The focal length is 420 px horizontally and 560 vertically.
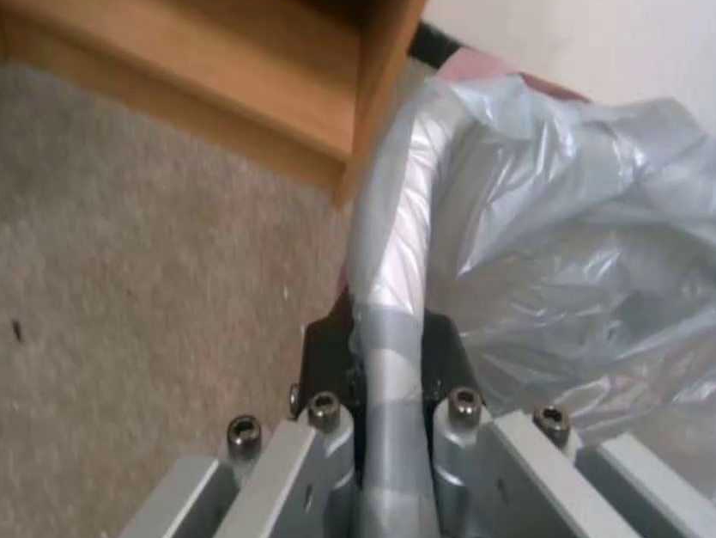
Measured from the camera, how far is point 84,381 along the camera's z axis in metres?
0.35

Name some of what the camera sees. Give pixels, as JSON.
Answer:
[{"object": "garbage bag", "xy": [591, 221]}]

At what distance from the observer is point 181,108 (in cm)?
47.4

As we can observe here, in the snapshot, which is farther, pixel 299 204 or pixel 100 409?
pixel 299 204

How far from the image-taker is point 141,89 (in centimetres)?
46.0

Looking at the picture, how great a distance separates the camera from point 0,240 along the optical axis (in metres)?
0.37

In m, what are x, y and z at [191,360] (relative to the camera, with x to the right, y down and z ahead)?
(-0.160, 0.066, 0.395)

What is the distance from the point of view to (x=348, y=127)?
514mm

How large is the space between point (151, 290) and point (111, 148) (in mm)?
140

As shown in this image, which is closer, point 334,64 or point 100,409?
point 100,409

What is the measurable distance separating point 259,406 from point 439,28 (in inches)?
23.31

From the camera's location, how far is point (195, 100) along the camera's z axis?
1.532ft

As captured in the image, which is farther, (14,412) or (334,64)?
(334,64)

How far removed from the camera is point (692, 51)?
747 mm

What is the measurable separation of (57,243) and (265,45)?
0.948ft

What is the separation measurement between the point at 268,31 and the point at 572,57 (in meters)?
0.56

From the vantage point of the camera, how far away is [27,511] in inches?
11.92

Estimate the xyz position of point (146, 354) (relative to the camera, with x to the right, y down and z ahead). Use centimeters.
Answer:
(-19.7, 6.0, 38.2)
